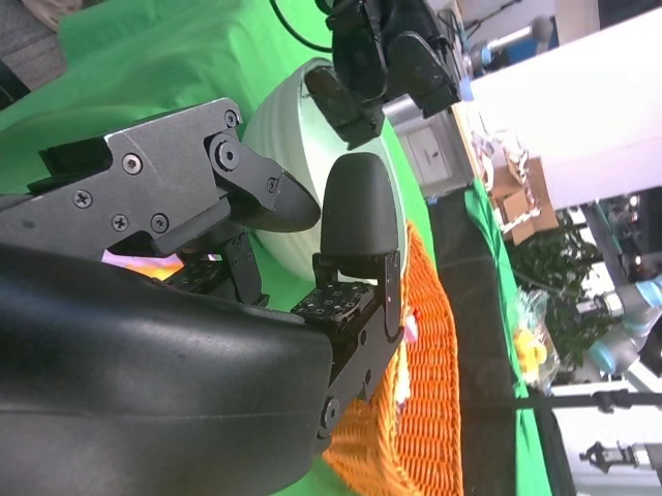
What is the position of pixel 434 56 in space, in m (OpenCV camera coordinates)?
(0.068, -0.129, 0.269)

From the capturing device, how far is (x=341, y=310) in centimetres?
14.5

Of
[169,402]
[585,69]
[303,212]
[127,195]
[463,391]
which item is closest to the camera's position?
[169,402]

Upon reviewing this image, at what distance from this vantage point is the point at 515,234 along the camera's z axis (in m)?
2.283

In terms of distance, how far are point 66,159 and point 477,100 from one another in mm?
2396

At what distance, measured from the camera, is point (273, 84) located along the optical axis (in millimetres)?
439

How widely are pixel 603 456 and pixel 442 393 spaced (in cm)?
113.2

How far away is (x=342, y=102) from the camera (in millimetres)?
299

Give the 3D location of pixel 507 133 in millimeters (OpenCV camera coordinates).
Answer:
(976, -640, 2263)

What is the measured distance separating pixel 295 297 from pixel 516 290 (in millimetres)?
1004

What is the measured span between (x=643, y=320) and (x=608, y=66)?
1500mm

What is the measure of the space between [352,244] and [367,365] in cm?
4.6

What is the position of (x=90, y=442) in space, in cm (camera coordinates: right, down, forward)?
(-3.8, 3.0, 6.1)

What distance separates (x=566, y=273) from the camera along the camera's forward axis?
4.108 meters

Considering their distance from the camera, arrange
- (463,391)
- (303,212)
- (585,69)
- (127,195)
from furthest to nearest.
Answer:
(585,69)
(463,391)
(303,212)
(127,195)

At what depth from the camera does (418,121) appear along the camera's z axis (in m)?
2.120

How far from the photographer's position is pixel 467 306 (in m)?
1.071

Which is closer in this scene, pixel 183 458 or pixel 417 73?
pixel 183 458

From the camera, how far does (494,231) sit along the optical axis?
1269 millimetres

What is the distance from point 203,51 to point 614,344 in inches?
62.88

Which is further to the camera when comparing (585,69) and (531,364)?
(585,69)

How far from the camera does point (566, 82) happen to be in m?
2.081
